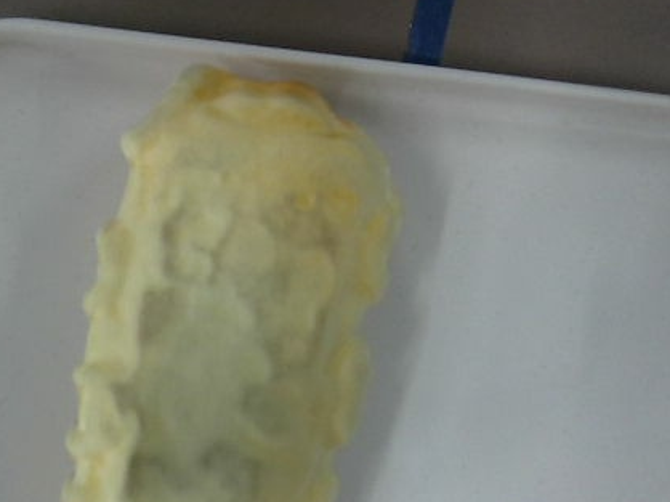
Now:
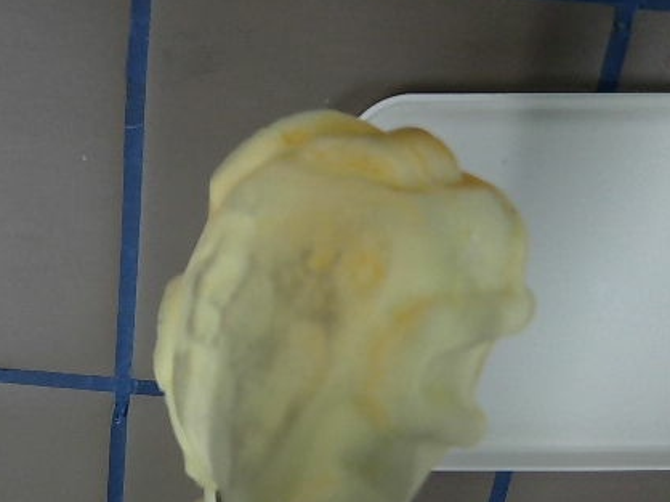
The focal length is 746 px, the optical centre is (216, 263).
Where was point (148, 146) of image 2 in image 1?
out of view
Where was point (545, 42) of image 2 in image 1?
out of view
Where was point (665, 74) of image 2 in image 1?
[524, 56]
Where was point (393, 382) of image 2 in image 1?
moved
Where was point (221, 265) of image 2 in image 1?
moved
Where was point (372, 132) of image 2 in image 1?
moved
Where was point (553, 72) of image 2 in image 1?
[319, 27]
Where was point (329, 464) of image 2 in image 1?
moved
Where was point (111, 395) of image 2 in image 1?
out of view
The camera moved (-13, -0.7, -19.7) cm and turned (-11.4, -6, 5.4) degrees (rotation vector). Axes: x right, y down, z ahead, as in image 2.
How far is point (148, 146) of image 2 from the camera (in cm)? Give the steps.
Same point in image 1: out of view, so can't triangulate
Depth by eye ~ 39.1 cm
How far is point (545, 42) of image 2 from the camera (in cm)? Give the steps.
Same point in image 1: out of view, so can't triangulate
Depth by eye ~ 36.8 cm
